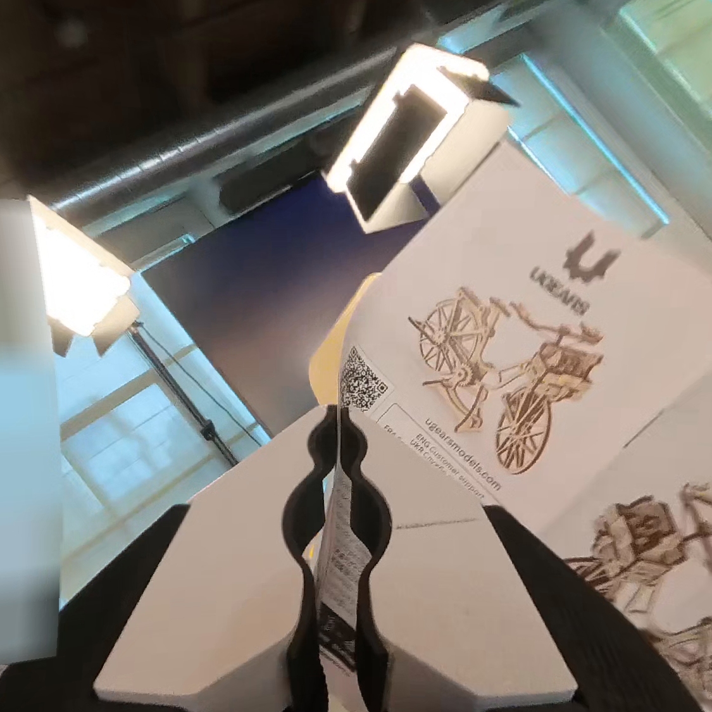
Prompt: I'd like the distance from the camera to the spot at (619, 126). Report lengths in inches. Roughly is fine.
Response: 205 in

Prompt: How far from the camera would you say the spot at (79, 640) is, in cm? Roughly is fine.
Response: 6 cm

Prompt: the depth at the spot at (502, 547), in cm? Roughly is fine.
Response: 8 cm

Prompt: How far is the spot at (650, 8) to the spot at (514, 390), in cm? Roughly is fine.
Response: 659 cm

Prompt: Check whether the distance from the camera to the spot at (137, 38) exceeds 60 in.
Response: yes

